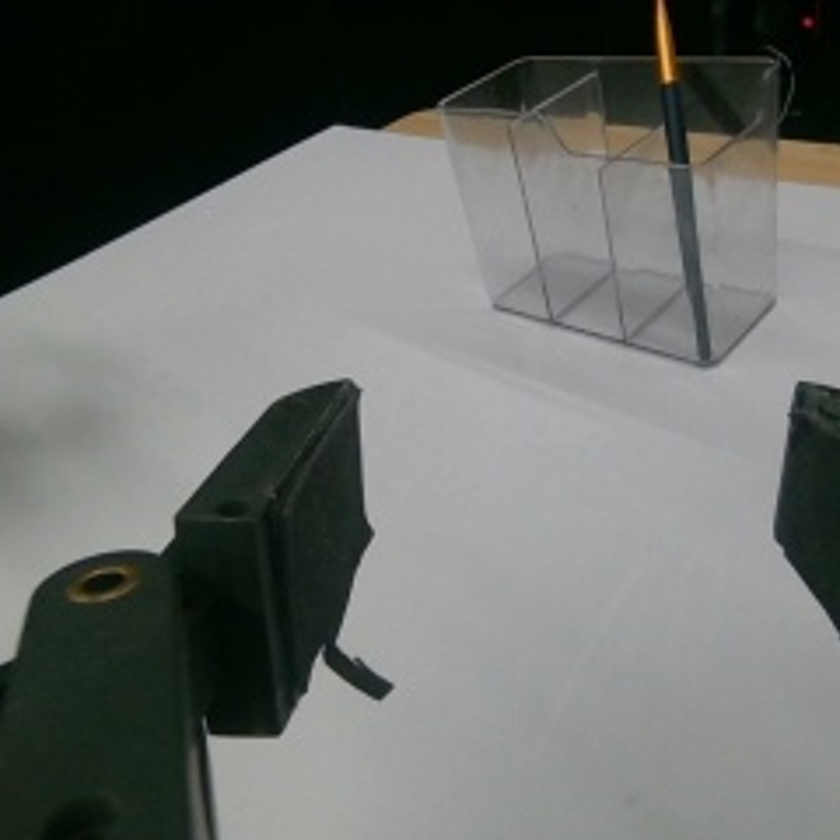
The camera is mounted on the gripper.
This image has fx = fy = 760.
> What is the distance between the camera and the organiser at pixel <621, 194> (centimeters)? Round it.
28 centimeters.
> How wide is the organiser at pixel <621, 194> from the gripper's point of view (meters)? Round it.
0.13 meters.
